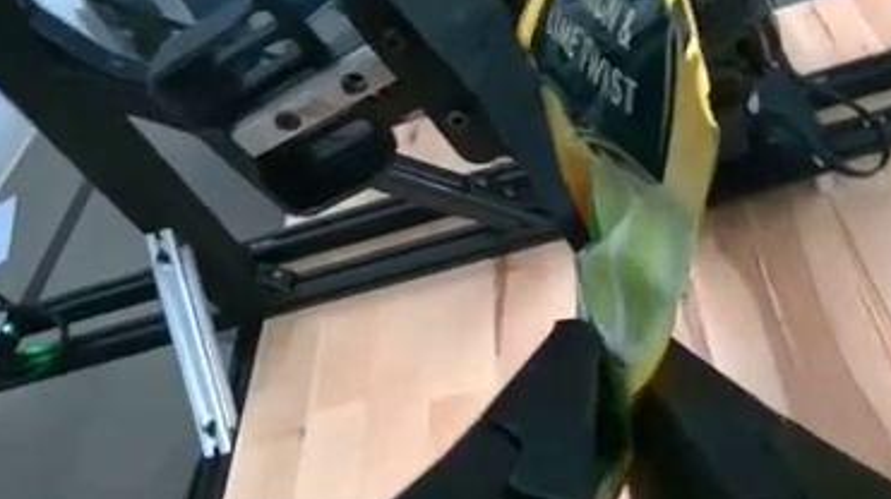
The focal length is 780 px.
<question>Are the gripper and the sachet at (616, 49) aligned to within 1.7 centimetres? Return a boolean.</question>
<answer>False</answer>
